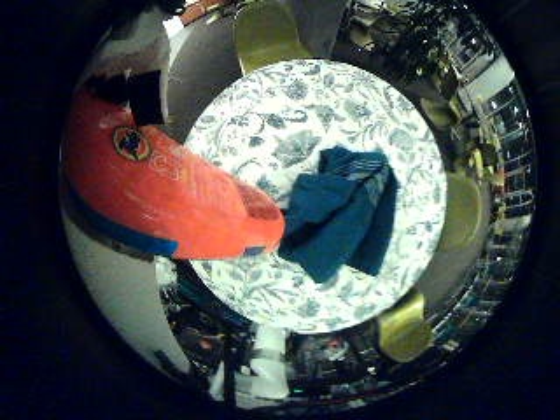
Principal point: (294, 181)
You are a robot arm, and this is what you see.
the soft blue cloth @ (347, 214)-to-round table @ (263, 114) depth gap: 8.0 centimeters
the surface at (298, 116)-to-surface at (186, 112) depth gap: 81.1 centimeters
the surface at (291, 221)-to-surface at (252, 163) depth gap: 9.8 centimeters
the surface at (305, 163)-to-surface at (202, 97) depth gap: 87.0 centimeters
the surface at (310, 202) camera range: 22.4 centimeters
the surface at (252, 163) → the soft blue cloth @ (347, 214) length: 23.9 centimeters
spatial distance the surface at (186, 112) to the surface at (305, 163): 171.5 centimeters
